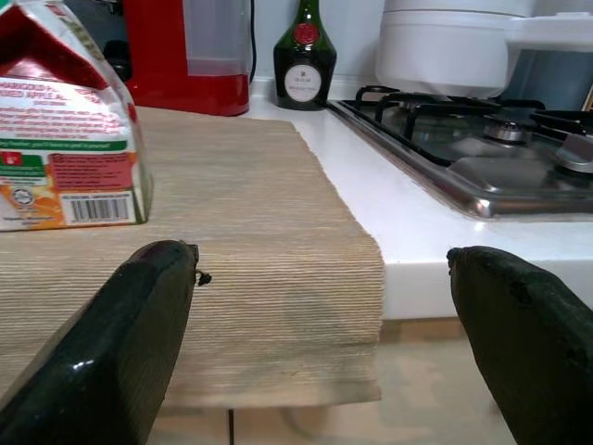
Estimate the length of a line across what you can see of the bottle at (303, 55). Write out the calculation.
True size ≈ 9.4 cm
Opposite edges: (273, 55), (335, 55)
Size in pixels = 335 - 273 = 62 px
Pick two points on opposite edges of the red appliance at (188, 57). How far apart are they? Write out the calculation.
True size ≈ 14.7 cm
Opposite edges: (132, 57), (247, 57)
Size in pixels = 247 - 132 = 115 px
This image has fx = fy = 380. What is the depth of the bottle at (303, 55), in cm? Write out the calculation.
Distance from the camera = focal length × true size / size in pixels = 380 × 9.4 / 62 = 57.6 cm
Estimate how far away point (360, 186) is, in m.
0.272
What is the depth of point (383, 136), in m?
0.393
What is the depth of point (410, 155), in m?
0.324
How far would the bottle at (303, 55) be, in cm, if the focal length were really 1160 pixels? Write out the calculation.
Distance from the camera = focal length × true size / size in pixels = 1160 × 9.4 / 62 = 175.9 cm
